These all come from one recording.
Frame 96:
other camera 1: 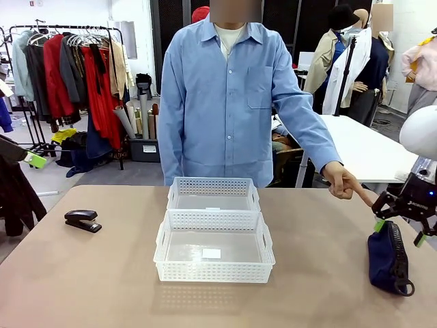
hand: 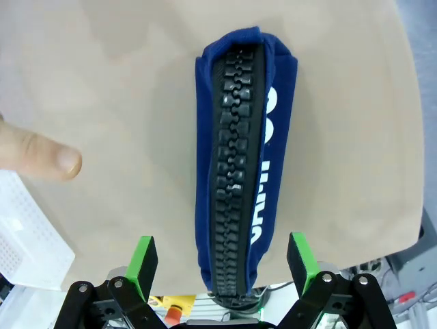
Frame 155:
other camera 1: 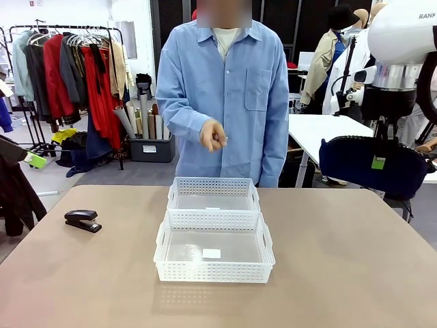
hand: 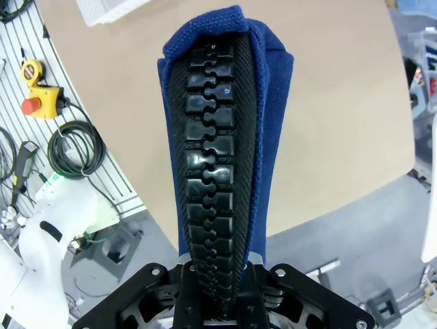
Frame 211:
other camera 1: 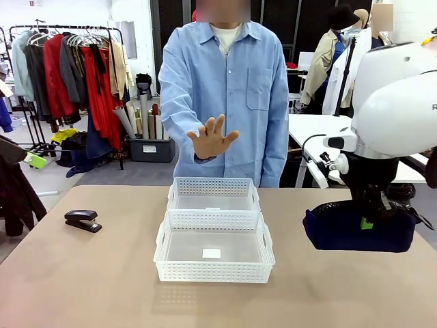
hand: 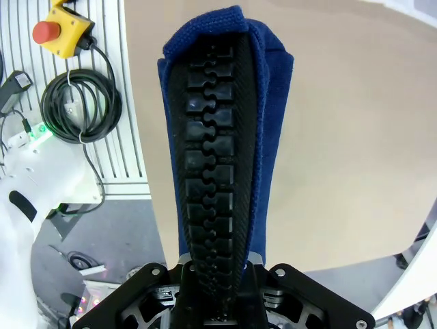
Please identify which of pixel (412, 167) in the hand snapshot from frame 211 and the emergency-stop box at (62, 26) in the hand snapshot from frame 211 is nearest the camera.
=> The emergency-stop box at (62, 26) in the hand snapshot from frame 211
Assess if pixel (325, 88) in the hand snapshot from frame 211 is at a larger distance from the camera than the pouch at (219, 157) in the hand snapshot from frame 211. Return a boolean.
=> True
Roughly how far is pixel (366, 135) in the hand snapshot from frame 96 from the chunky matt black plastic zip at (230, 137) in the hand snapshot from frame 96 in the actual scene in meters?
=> Roughly 0.15 m
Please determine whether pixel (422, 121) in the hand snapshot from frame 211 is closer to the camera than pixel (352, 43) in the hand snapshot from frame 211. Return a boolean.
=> False
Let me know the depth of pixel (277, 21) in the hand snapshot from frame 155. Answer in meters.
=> Roughly 0.34 m
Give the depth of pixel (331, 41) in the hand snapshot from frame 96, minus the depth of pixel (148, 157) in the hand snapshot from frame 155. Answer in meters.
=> -0.28 m
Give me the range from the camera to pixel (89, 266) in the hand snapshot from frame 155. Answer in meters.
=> Roughly 1.22 m
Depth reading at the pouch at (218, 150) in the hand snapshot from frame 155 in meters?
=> Roughly 0.07 m
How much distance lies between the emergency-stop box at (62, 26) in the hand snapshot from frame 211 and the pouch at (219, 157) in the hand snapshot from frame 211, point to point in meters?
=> Roughly 0.42 m
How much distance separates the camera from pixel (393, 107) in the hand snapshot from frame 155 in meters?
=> Roughly 0.40 m
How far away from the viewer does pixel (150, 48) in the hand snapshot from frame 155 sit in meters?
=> Roughly 0.36 m
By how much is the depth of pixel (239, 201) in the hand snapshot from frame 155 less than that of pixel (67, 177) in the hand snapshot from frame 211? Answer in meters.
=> 0.36 m
